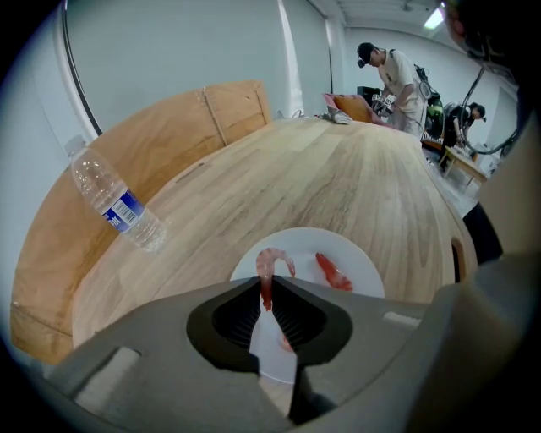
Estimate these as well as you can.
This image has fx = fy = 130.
For my depth test, please say which of the spot at column 352, row 183 and the plate seen at column 363, row 257 is the farther object.
A. the spot at column 352, row 183 B. the plate seen at column 363, row 257
A
Tell me the distance from the camera to the spot at column 291, row 189.
A. 39 centimeters B. 67 centimeters C. 13 centimeters D. 23 centimeters
D
How far is the plate seen at column 363, row 257 from the spot at column 307, row 163?
A. 50 centimeters B. 110 centimeters C. 238 centimeters D. 23 centimeters
D
From where the camera is, is the spot at column 160, row 158 the more distant one compared to the spot at column 307, row 163?
A. No B. Yes
B
Please determine how far apart the spot at column 352, row 183 and the spot at column 160, row 158 are.
A. 57 centimeters B. 34 centimeters
A
How far is the spot at column 249, row 193 located from the spot at column 199, row 271?
A. 27 centimeters B. 16 centimeters C. 45 centimeters
B
